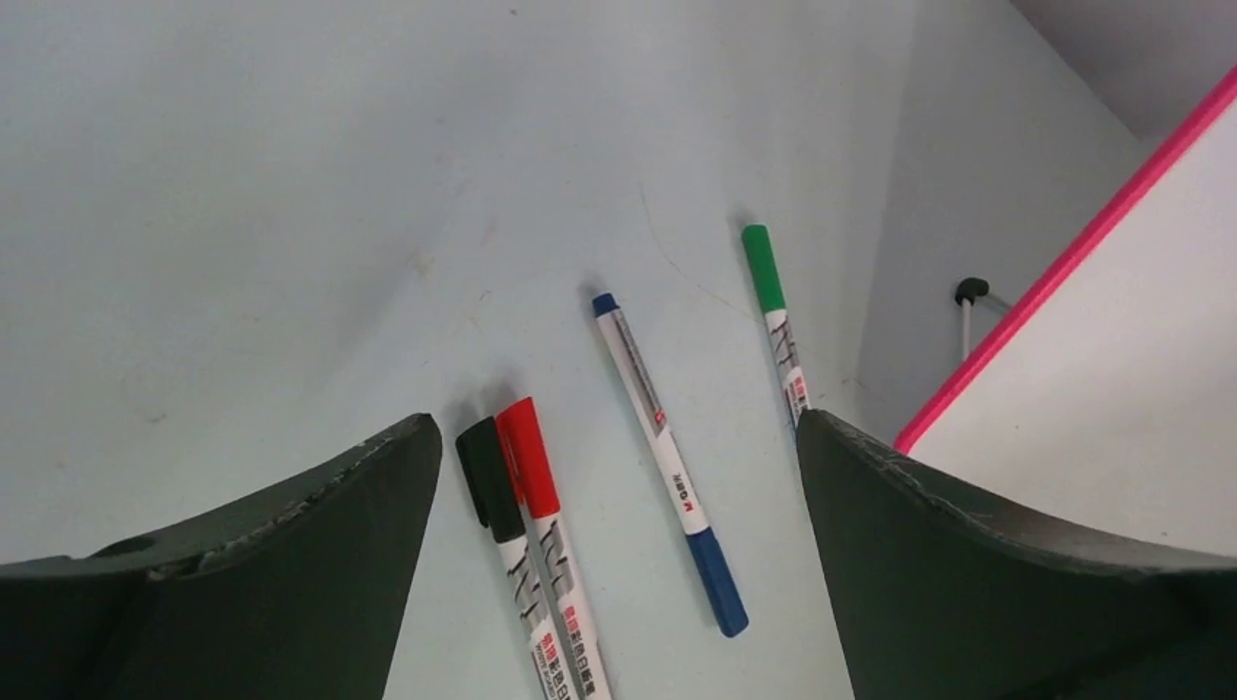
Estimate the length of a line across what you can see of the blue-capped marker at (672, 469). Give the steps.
Real span ≈ 14.1 cm
Edge pixels: (603, 295), (738, 632)
Span in pixels = √((738 - 603)² + (632 - 295)²) = 363 px
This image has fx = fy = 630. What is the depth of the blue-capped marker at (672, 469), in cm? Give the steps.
Depth = focal length · real span / span in pixels = 630 · 14.1 / 363 = 24.5 cm
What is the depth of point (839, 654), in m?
0.27
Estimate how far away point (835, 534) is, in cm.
12.4
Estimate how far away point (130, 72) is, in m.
0.20
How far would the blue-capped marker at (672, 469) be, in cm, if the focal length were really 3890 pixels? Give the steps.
Depth = focal length · real span / span in pixels = 3890 · 14.1 / 363 = 151.1 cm
